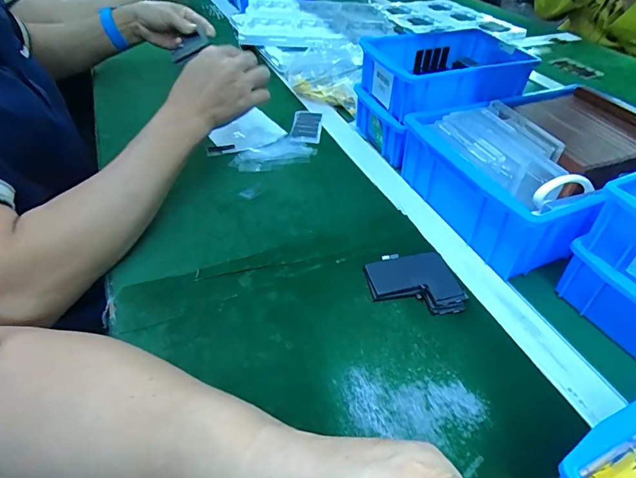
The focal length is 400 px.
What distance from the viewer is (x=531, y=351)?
321 millimetres

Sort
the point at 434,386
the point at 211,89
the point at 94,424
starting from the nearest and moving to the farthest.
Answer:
the point at 94,424, the point at 434,386, the point at 211,89

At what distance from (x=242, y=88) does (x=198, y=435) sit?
0.37 meters

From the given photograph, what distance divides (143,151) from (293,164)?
19.4 cm

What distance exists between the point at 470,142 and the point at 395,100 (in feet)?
0.36

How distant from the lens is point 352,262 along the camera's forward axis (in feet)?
1.29

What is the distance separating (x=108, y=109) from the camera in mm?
801

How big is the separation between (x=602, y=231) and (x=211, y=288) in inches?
12.91

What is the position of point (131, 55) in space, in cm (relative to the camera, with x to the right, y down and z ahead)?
(-32.0, -31.6, 70.1)

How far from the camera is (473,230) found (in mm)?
402

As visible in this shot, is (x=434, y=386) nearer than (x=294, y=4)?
Yes

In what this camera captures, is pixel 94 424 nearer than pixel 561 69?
Yes

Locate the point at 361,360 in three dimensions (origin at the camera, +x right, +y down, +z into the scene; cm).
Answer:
(3.4, 9.5, 31.7)

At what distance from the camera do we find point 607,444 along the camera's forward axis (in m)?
0.21

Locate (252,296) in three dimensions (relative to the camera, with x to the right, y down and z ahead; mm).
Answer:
(-57, 50, 361)

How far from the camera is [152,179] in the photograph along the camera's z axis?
0.39 m

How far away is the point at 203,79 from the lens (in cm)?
43.2

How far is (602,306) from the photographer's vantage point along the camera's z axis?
1.080ft

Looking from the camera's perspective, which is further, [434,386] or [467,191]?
[467,191]

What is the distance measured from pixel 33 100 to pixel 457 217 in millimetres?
489

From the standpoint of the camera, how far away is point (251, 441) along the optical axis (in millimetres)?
180

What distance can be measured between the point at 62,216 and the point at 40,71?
1.022 ft

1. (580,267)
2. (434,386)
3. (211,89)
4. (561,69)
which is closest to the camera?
(434,386)
